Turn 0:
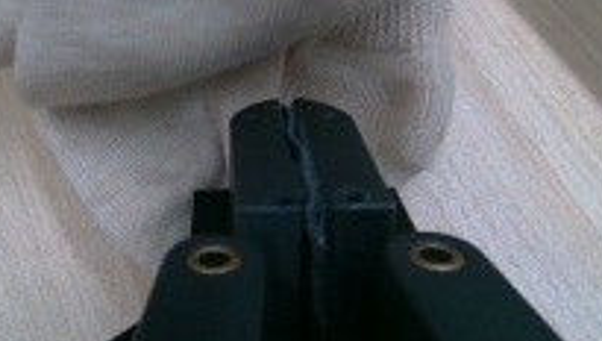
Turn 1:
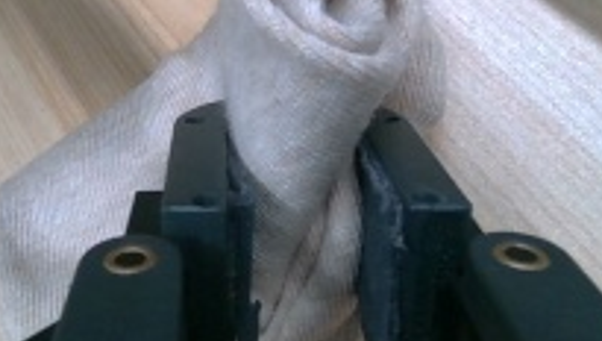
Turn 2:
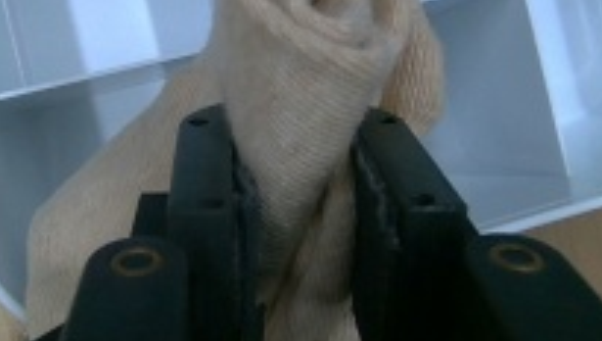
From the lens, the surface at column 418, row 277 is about 8 centimetres away.
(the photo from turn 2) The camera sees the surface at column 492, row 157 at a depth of 22 centimetres.
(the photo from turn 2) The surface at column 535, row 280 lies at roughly 7 centimetres from the camera.
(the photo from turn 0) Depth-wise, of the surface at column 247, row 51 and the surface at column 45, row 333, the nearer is the surface at column 247, row 51.
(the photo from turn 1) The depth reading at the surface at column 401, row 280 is 7 centimetres.
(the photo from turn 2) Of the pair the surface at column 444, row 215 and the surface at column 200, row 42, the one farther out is the surface at column 200, row 42.
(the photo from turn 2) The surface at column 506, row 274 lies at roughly 7 centimetres from the camera.
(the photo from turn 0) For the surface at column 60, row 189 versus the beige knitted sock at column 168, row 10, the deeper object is the surface at column 60, row 189.
